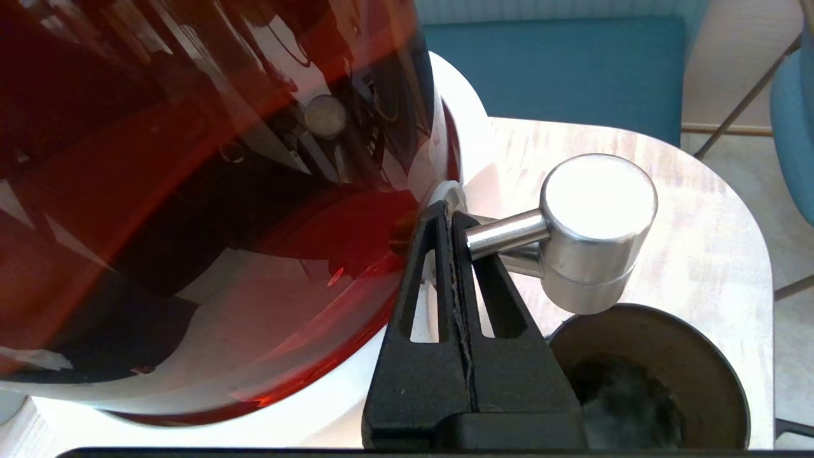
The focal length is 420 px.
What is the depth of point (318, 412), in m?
0.115
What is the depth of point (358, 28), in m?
0.090
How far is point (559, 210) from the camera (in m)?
0.093
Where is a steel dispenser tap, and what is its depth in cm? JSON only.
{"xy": [595, 223], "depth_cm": 9.0}
